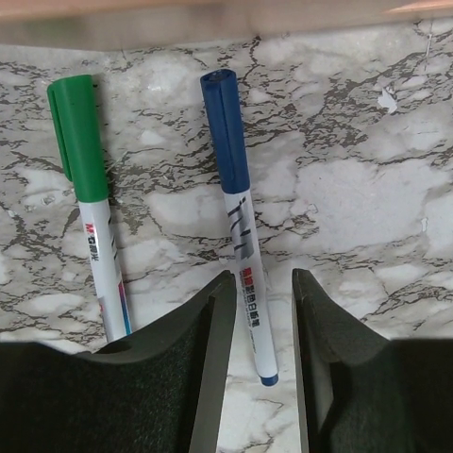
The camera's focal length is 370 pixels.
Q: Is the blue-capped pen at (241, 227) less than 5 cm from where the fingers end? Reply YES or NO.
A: YES
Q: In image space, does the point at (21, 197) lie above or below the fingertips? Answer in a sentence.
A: The point at (21, 197) appears above the fingertips in the photo.
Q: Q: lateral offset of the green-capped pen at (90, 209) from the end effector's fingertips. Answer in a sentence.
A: The lateral offset of the green-capped pen at (90, 209) from the gripper fingertips is 6.1 cm to the left.
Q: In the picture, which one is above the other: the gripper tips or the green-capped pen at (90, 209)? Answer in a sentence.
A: The green-capped pen at (90, 209) appears above the gripper tips in the picture.
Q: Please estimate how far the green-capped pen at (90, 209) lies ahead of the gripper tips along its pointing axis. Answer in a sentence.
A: The axial distance from the jaws to the green-capped pen at (90, 209) is 0.9 cm.
